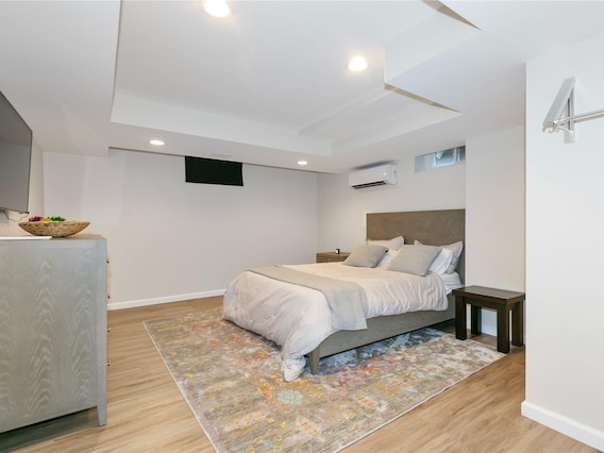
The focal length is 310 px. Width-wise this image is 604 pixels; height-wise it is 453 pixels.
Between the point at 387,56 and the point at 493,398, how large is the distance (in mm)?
2522

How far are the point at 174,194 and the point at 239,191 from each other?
1101mm

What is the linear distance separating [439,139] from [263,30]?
8.30 feet

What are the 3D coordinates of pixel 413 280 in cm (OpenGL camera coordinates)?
(121, -58, -336)

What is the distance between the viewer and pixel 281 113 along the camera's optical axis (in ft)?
11.8

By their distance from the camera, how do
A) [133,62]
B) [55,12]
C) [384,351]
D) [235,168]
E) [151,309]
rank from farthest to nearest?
1. [235,168]
2. [151,309]
3. [384,351]
4. [133,62]
5. [55,12]

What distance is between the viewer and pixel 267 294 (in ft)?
10.5

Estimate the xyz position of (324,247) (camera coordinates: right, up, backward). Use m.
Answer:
(0.48, -0.43, -6.50)

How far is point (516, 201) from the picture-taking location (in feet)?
10.6

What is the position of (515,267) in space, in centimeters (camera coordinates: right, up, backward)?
(226, -43, -324)

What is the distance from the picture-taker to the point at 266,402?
86.1 inches

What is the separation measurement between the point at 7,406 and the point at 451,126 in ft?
13.1

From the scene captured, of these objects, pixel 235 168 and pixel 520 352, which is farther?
pixel 235 168

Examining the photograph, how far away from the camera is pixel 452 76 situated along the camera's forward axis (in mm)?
2090

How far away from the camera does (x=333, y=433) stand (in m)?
1.84

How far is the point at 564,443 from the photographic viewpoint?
1.70 metres

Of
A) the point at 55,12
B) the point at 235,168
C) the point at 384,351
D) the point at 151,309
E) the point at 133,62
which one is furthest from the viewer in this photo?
the point at 235,168

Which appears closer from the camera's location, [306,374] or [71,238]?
[71,238]

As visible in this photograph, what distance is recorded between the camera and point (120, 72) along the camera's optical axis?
2.70 meters

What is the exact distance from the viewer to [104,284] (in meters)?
2.01

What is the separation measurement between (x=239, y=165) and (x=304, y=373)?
4013mm

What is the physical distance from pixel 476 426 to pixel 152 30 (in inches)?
127

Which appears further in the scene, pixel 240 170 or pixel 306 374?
pixel 240 170
